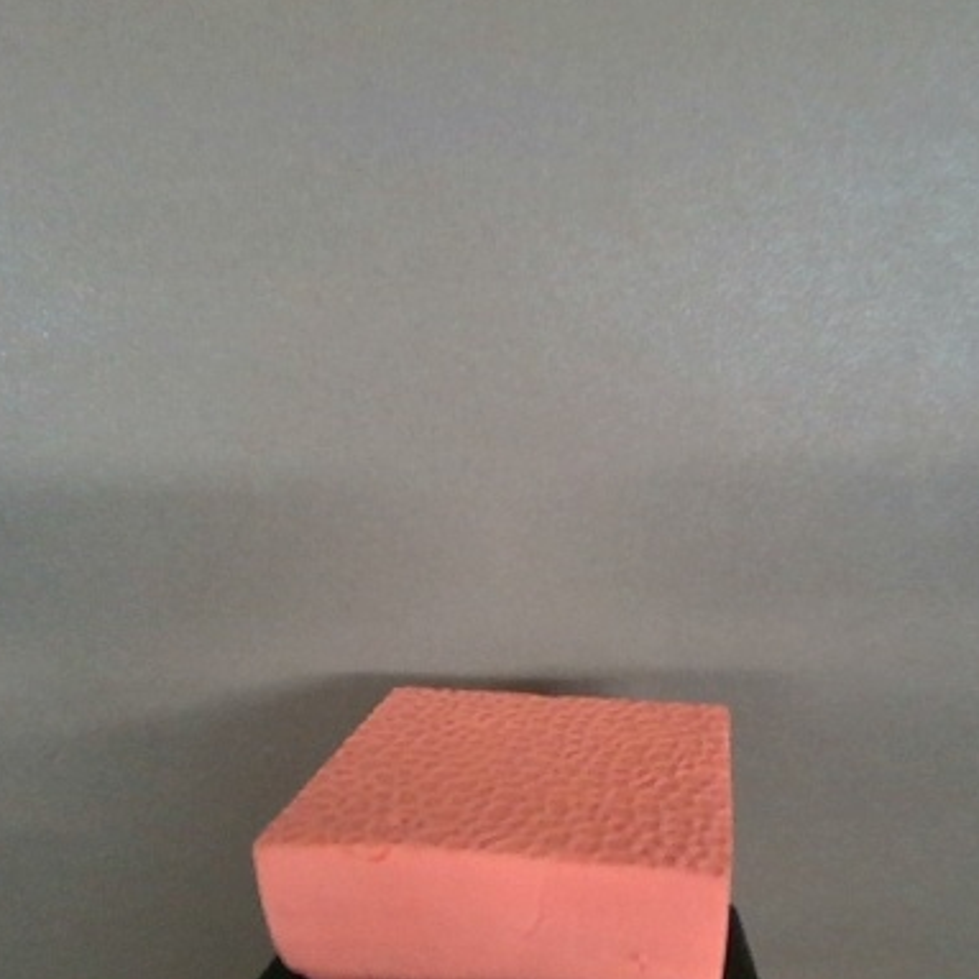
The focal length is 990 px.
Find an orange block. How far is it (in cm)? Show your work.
Pixel: (494, 885)
Endpoints: (277, 949), (722, 949)
Span in pixels = 722 - 277 = 445 px
True span ≈ 5.7 cm
Distance from the camera = focal length * true span / span in pixels = 990 * 5.7 / 445 = 12.7 cm
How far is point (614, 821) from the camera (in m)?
0.128
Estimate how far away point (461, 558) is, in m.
0.206
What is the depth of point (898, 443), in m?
0.212
